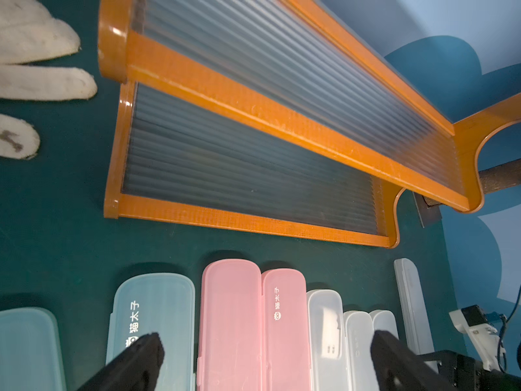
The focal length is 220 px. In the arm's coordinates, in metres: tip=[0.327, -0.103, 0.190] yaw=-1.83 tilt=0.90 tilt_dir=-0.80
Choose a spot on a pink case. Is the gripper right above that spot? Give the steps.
Pink case: at (285, 306)
Going straight down, the gripper lands at: (181, 300)
Error right in the picture ≈ 0.135 m
Error up in the picture ≈ -0.014 m
Picture right, in the arm's axes = (cos(yaw), sin(yaw)) = (cos(-1.83), sin(-1.83)) = (-0.256, -0.967)
Picture up, in the arm's axes = (-sin(yaw), cos(yaw)) = (0.967, -0.256)
Move = error right × picture right + error up × picture up = 0.135 × (-0.256, -0.967) + (-0.014) × (0.967, -0.256) = (-0.048, -0.127) m
New position = tip + move = (0.327, -0.103) + (-0.048, -0.127) = (0.279, -0.230) m
Distance to move = √((-0.048)² + (-0.127)²) = 0.136 m
Lined up (within 0.02 m)? 0.136 ≥ 0.02, so no
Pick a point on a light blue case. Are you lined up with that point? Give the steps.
Light blue case: at (154, 299)
Going straight down, the gripper lands at: (181, 300)
Error right in the picture ≈ -0.026 m
Error up in the picture ≈ 0.002 m
Picture right, in the arm's axes = (cos(yaw), sin(yaw)) = (cos(-1.83), sin(-1.83)) = (-0.256, -0.967)
Picture up, in the arm's axes = (-sin(yaw), cos(yaw)) = (0.967, -0.256)
Move = error right × picture right + error up × picture up = -0.026 × (-0.256, -0.967) + 0.002 × (0.967, -0.256) = (0.009, 0.025) m
New position = tip + move = (0.327, -0.103) + (0.009, 0.025) = (0.336, -0.078) m
Distance to move = √(0.009² + 0.025²) = 0.027 m
Lined up (within 0.02 m)? 0.027 ≥ 0.02, so no
